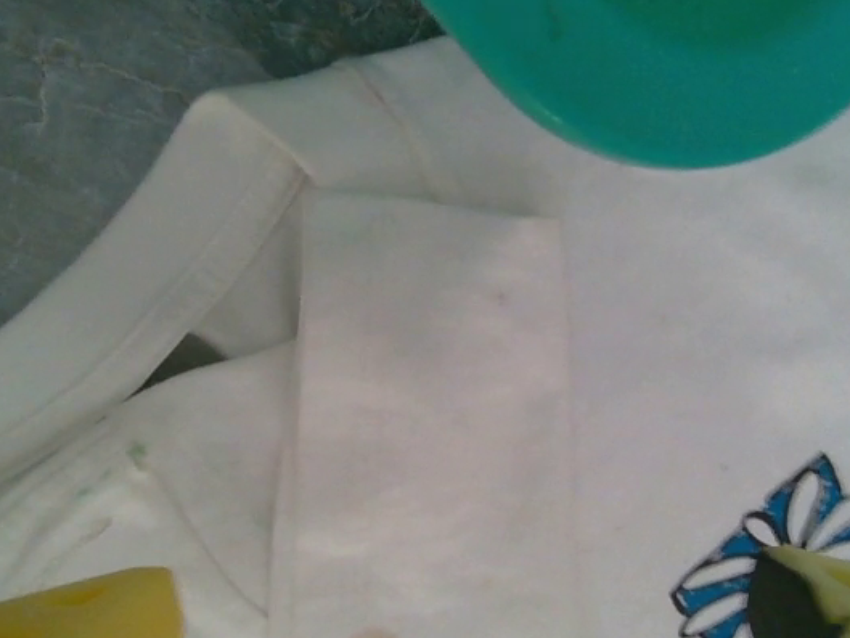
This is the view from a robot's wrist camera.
how far do I still have to push forward to be even with the flower logo
Report lengths in mm.
Answer:
114
Should the jaws be shifted right to match up with the flower logo?
Answer:
Yes.
